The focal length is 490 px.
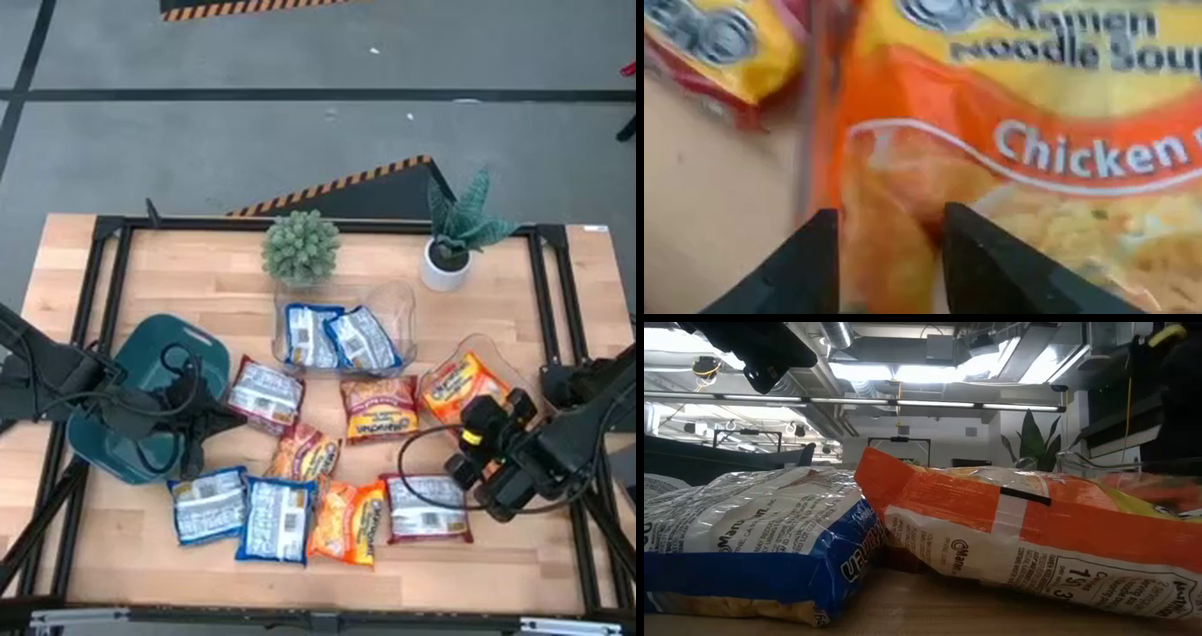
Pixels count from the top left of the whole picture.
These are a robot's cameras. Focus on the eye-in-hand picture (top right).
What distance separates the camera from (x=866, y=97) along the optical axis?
0.388ft

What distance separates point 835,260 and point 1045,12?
0.082m

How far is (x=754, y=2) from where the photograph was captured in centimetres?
16.1

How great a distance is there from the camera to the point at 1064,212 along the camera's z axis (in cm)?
11.7

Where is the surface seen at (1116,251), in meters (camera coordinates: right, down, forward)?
(0.042, 0.021, 0.116)

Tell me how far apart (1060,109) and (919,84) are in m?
0.034

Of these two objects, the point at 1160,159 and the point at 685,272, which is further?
the point at 685,272

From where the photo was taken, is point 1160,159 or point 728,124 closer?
point 1160,159

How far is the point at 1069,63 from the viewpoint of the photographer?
125 mm

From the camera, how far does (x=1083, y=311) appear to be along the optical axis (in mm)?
67

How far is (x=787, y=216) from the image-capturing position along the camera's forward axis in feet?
0.585

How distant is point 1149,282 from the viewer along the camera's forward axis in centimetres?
11.6

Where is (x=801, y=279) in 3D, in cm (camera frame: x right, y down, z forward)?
(-1.7, 1.8, 6.9)

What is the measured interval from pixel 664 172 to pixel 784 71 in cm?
6.2

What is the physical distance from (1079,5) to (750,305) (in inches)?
4.20

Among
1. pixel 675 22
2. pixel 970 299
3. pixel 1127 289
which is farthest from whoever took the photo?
pixel 675 22

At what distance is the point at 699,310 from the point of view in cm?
16.5

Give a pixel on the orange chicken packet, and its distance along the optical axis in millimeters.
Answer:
[888,238], 109 millimeters
